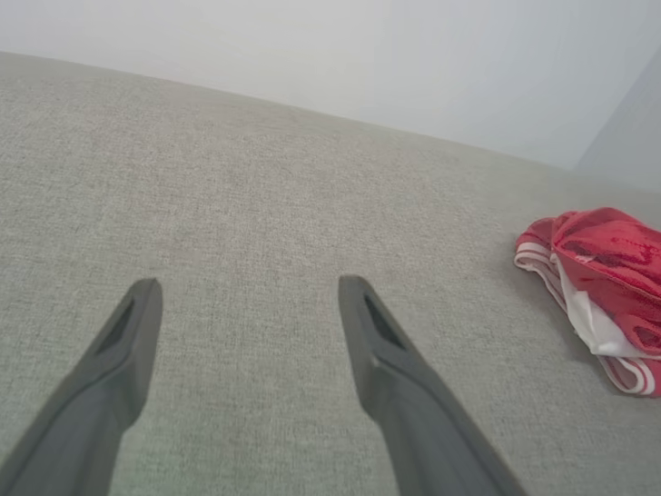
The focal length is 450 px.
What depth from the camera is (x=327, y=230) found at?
291 millimetres

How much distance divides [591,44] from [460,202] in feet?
1.75

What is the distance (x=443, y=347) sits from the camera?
25.5cm

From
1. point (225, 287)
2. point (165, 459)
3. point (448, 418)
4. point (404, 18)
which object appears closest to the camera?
point (448, 418)

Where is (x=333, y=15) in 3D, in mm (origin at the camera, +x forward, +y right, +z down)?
(607, 5, -326)

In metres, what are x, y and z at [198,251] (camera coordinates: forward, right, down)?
(0.245, -0.075, 0.002)

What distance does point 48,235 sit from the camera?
21.9cm

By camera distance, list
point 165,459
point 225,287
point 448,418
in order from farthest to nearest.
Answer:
point 225,287, point 165,459, point 448,418

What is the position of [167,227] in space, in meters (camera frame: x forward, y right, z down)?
(0.251, -0.096, -0.012)

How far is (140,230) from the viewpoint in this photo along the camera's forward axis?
0.24m

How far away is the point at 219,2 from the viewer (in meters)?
0.56

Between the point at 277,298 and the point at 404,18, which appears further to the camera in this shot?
the point at 404,18

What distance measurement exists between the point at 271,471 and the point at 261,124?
0.906 ft

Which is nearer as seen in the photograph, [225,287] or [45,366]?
[45,366]

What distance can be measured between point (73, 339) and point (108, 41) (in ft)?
1.77

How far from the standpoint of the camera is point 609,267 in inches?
10.89

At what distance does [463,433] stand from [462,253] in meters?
0.25

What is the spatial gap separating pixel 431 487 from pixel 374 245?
0.23 meters

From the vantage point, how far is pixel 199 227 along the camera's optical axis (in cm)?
25.9

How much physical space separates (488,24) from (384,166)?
0.43 metres

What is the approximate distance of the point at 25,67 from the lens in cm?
36.1

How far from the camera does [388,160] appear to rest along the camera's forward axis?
1.243 ft

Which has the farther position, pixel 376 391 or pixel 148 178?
pixel 148 178
